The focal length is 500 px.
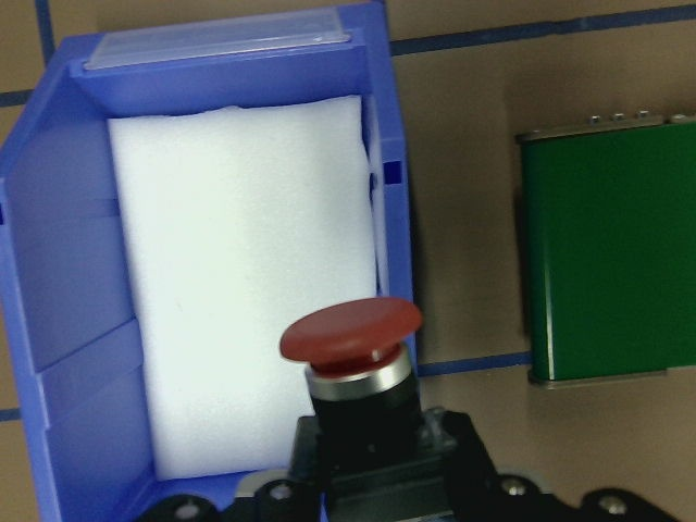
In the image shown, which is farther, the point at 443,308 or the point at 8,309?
the point at 443,308

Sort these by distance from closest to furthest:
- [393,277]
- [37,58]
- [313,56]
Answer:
[393,277], [313,56], [37,58]

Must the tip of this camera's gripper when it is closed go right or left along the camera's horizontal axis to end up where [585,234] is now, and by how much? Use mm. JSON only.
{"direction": "right", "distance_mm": 131}

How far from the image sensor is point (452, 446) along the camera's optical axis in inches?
5.03

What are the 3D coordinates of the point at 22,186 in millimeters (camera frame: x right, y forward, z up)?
(-166, 254, 39)

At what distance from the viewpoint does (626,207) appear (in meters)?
0.306

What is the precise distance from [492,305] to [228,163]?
0.717 feet

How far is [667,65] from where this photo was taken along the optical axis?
36.0cm

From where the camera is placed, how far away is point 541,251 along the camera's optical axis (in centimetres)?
31.1

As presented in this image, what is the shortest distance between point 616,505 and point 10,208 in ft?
0.892

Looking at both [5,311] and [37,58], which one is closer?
[5,311]

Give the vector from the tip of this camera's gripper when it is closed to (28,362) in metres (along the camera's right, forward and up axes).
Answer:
(-0.173, 0.090, 0.008)

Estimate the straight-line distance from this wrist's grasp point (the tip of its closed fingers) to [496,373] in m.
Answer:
0.253

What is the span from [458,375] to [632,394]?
0.137m

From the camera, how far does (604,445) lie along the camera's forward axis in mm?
399

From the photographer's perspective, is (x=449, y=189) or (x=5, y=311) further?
(x=449, y=189)

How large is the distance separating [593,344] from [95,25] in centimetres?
40.4

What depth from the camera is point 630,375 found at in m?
0.318

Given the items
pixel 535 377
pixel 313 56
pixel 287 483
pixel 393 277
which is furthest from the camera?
pixel 535 377

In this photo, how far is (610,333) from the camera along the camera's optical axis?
1.036 feet

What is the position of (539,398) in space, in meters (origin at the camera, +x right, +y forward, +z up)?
(0.148, 0.394, -0.106)

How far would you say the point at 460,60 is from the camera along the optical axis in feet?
1.183

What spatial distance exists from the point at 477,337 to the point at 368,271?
4.19 inches

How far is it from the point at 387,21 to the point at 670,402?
1.186 feet

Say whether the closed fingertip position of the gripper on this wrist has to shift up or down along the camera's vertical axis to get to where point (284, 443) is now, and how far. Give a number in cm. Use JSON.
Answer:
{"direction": "down", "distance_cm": 7.4}

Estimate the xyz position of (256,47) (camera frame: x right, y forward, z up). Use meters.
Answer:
(-0.056, 0.296, 0.127)

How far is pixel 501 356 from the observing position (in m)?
0.388
